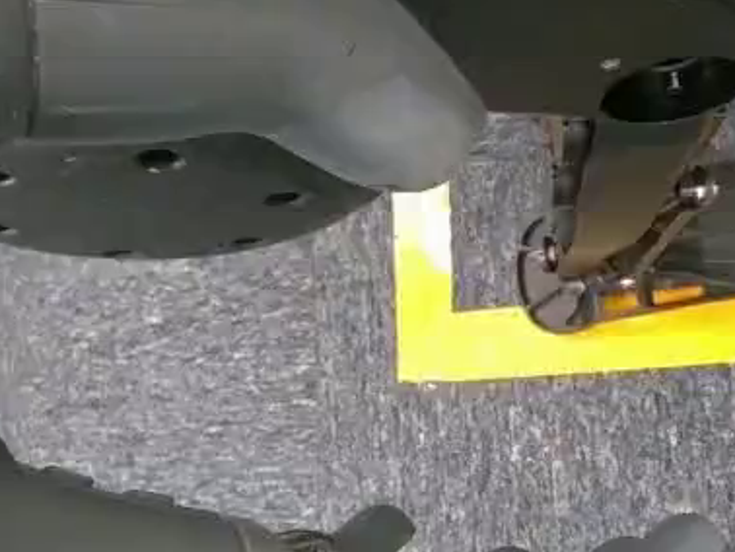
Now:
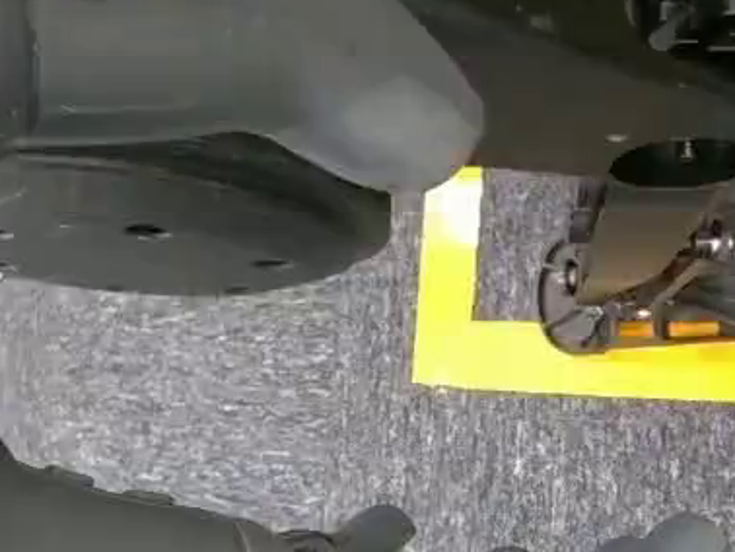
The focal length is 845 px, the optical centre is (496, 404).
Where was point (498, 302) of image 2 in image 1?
[478, 290]
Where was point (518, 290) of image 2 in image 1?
[496, 277]
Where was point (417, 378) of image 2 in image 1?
[403, 375]
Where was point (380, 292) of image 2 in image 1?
[356, 295]
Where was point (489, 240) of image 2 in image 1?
[462, 229]
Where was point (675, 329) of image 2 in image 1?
[659, 296]
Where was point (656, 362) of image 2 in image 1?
[643, 333]
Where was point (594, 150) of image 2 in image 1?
[585, 84]
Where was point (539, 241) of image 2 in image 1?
[513, 226]
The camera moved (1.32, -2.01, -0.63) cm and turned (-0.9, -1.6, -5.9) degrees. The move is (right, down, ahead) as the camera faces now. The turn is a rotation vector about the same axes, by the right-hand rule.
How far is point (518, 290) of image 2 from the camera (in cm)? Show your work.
Match in image 1: (496, 277)
Lens distortion: small
With the camera's turn undone = (496, 277) rotated by (0.9, 1.6, 5.9) degrees = (533, 265)
Shift in y = 265 - 290 = -25 px
Pixels from centre = 265 - 404 = -139 px
Depth = (focal length * move down - pixels from centre * move ahead) / shift = (845 * (-2.01) - (-139) * (-0.63)) / (-25) = (-1698.45 - 87.57) / (-25) = -1786.02 / (-25) = 71.4 cm
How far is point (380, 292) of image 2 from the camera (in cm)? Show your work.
Match in image 1: (356, 295)
Lens distortion: small
With the camera's turn undone = (356, 295) rotated by (0.9, 1.6, 5.9) degrees = (392, 269)
Shift in y = 269 - 292 = -23 px
Pixels from centre = 269 - 404 = -135 px
Depth = (focal length * move down - pixels from centre * move ahead) / shift = (845 * (-2.01) - (-135) * (-0.63)) / (-23) = (-1698.45 - 85.05) / (-23) = -1783.5 / (-23) = 77.5 cm
